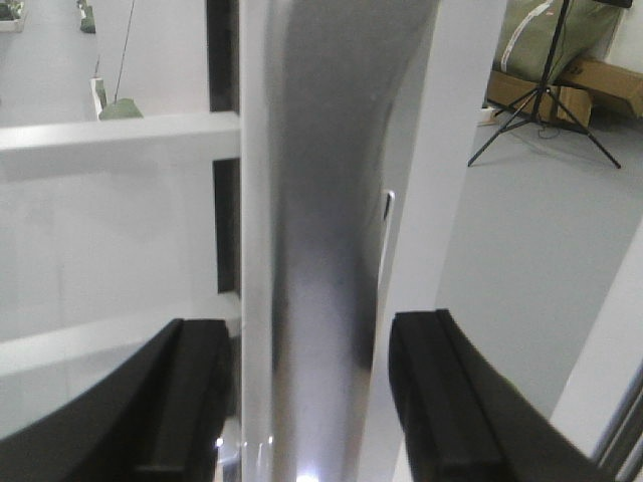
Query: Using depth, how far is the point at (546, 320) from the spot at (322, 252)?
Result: ~1631 mm
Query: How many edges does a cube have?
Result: Twelve edges
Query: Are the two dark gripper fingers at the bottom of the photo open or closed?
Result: Open
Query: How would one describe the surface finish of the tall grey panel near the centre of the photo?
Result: It appears smooth and glossy, with blurred light and dark reflections.
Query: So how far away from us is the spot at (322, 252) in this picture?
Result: ~124 mm
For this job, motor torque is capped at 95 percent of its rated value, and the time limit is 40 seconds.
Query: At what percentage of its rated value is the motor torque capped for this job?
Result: 95 percent
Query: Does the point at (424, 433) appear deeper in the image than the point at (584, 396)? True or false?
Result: False
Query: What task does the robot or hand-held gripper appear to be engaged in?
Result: It appears to be opening or closing a door or panel of a white and grey unit.
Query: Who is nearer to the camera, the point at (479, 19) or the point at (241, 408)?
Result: The point at (479, 19)
